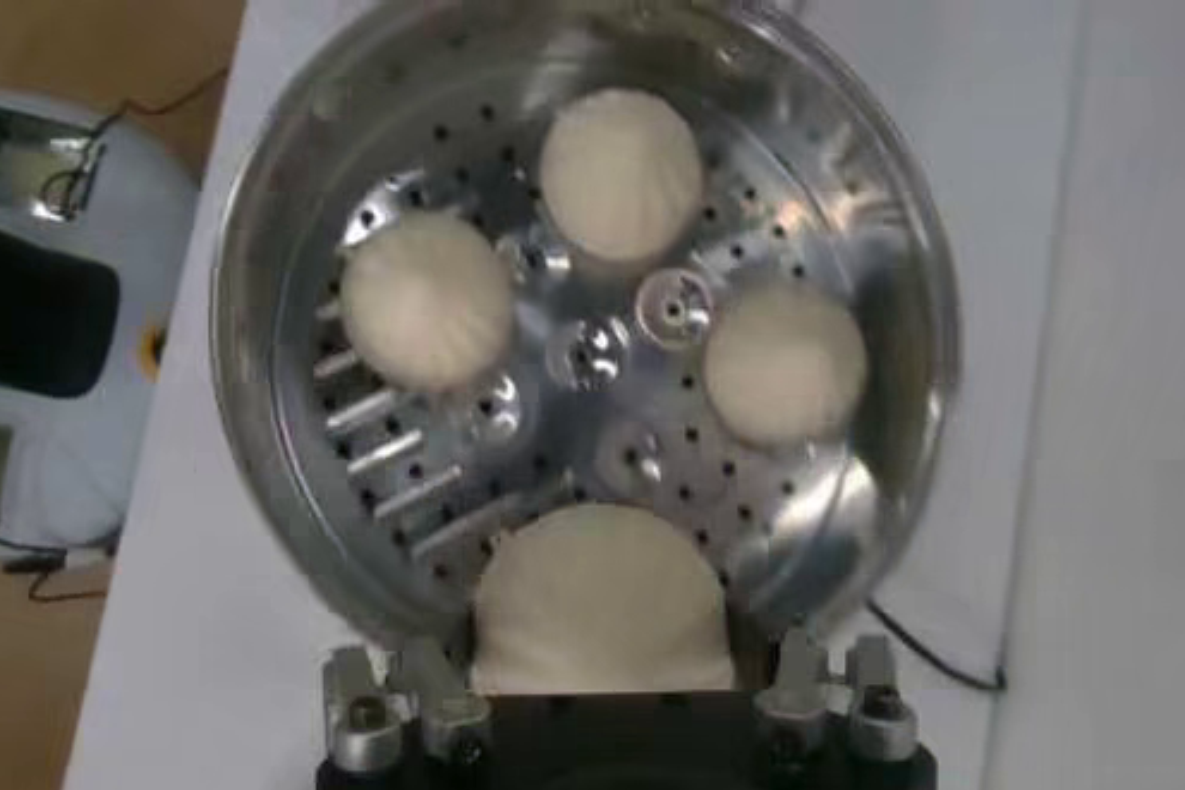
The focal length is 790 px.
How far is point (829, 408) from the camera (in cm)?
35.1
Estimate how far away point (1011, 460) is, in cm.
57.5
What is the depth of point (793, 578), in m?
0.362
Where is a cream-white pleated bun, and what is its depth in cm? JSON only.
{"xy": [424, 276], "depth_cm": 32.9}
